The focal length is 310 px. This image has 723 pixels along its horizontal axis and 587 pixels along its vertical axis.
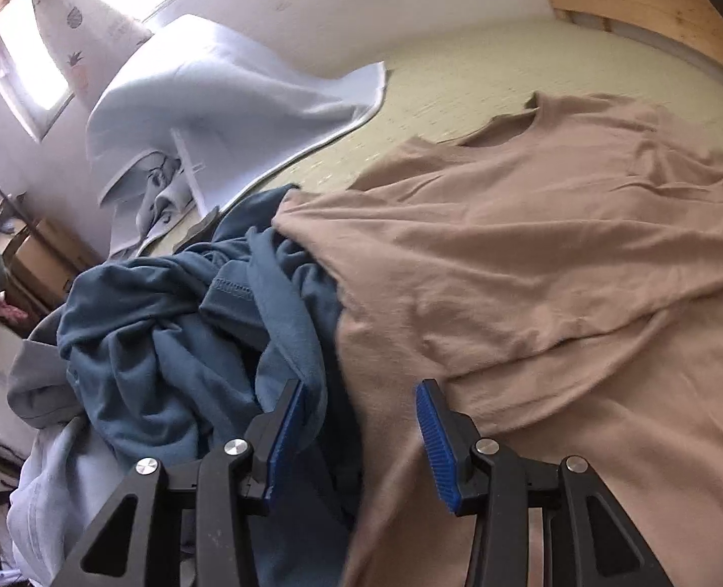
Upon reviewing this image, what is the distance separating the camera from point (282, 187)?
0.31 metres

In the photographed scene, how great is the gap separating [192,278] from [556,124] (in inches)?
15.02

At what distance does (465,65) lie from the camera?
0.49m

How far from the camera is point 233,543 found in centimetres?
4.1

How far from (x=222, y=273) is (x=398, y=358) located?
11.9 cm

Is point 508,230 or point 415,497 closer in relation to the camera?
point 415,497

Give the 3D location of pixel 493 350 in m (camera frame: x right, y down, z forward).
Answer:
(0.060, 0.025, 0.131)

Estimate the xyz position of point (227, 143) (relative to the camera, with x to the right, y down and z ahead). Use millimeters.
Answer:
(-281, -320, 556)

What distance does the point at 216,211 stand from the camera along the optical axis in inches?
16.04

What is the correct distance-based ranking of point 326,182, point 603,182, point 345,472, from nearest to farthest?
point 345,472
point 603,182
point 326,182

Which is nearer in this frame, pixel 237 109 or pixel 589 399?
pixel 589 399

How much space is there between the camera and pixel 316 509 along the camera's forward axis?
11.5cm

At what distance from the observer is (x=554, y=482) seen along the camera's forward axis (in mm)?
60

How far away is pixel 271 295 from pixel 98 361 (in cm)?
11.5

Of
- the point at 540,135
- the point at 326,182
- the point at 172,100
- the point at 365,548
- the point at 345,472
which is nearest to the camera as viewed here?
the point at 365,548

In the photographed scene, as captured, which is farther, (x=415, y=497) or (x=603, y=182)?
(x=603, y=182)

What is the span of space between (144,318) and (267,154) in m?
0.43

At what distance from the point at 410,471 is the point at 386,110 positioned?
50.0 cm

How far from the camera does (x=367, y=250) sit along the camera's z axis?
172 millimetres

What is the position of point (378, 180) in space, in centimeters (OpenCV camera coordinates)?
(1.7, -11.0, 28.8)

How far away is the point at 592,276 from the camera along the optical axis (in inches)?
5.66

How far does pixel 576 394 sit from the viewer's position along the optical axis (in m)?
0.12

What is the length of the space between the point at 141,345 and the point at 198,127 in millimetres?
612
